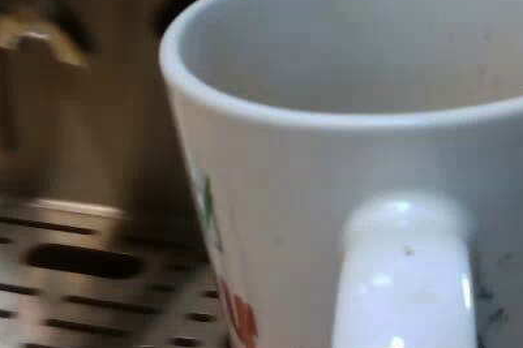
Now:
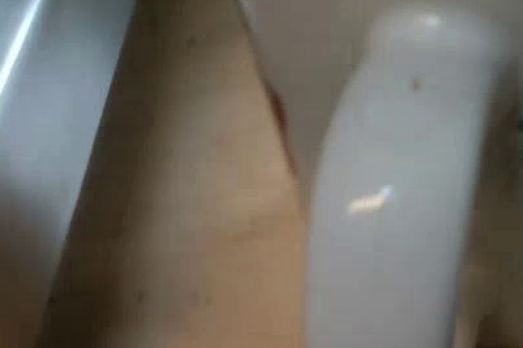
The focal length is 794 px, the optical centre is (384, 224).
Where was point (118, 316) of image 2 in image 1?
out of view
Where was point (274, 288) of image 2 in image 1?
out of view
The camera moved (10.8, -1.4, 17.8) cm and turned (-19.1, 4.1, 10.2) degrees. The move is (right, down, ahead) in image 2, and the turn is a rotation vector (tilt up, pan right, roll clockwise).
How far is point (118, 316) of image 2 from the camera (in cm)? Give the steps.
In image 1: out of view, so can't triangulate
Depth by eye ≈ 16.8 cm
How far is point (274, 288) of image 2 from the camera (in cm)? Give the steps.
In image 1: out of view, so can't triangulate
Depth by eye ≈ 17.0 cm
